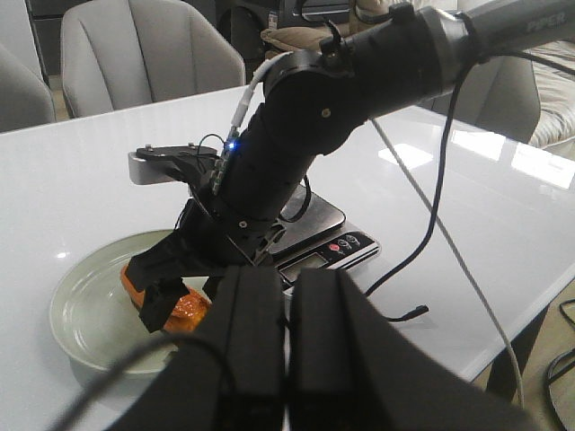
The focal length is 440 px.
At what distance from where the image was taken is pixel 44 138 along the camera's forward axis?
785 millimetres

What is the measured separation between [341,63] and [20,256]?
44.2cm

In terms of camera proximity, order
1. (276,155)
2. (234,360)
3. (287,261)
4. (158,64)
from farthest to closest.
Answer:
(158,64) → (287,261) → (276,155) → (234,360)

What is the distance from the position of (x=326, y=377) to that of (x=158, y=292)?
0.300m

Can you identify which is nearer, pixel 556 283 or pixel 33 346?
pixel 33 346

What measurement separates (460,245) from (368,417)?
1.789 feet

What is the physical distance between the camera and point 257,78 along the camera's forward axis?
1.034 ft

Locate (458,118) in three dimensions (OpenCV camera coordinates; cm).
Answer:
(45.0, -20.5, 116.9)

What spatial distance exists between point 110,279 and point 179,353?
43.1 centimetres

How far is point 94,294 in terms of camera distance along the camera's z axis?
1.467ft

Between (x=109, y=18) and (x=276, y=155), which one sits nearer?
(x=276, y=155)

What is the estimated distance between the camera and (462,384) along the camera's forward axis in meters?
0.066

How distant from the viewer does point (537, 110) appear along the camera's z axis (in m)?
1.025

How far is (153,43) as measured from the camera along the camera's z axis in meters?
1.215

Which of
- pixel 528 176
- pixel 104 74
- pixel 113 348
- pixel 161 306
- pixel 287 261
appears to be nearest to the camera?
pixel 161 306

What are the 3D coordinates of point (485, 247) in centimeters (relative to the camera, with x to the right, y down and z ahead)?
(25.3, 6.7, 56.9)

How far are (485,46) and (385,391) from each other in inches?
10.90

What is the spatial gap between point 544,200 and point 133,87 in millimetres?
1014

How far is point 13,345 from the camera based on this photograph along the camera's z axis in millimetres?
402

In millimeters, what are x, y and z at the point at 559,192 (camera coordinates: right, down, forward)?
(427, -5, 701)

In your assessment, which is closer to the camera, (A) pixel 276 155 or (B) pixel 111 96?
(A) pixel 276 155

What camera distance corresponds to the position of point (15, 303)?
0.447m

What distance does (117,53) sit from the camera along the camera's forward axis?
3.805 feet
